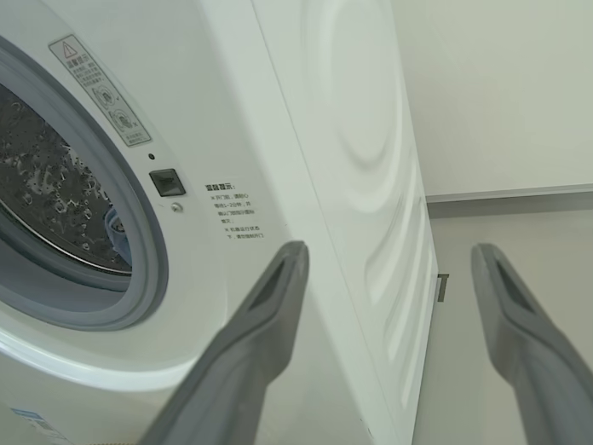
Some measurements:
Say the depth of the spot at (151, 67). Measure in centimeters. Number only. 25
How do the washing machine at (341, 124) and the spot at (304, 37) compare, which is closer to the camera? spot at (304, 37)
What's the 3D distance the spot at (319, 233) to the spot at (164, 111) (centimeters)? Number only. 14
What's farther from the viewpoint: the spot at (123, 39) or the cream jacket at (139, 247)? cream jacket not visible
